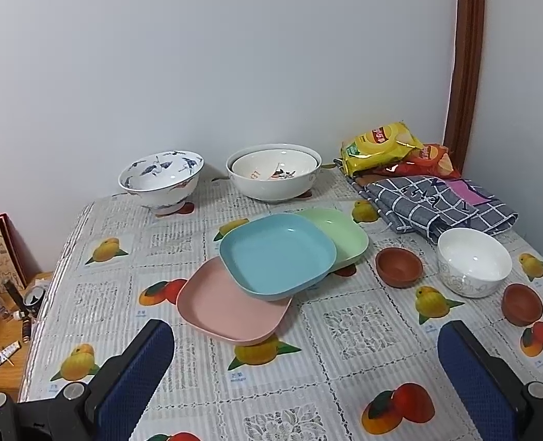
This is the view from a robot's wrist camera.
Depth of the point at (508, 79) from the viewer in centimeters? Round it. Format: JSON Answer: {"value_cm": 56}
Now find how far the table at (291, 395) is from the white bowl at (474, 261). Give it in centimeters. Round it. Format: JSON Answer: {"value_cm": 34}
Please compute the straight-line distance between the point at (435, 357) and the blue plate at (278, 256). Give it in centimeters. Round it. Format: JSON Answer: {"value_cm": 25}
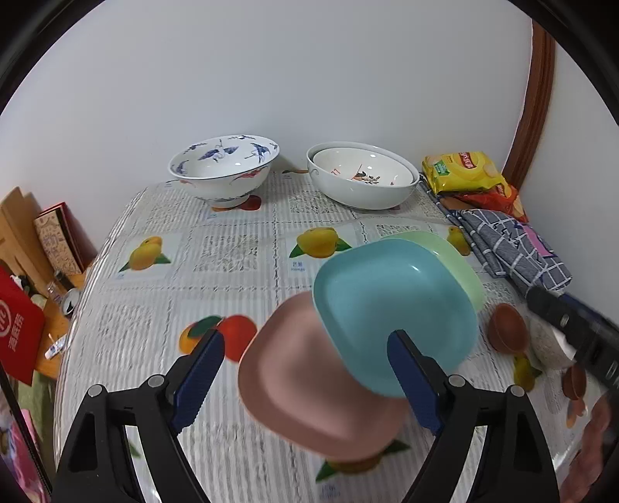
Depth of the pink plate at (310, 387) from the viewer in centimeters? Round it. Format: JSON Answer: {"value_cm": 19}
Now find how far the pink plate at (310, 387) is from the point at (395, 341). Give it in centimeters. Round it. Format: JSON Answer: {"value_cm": 12}
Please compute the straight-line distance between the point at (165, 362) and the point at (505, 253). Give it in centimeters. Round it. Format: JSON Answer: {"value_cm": 46}
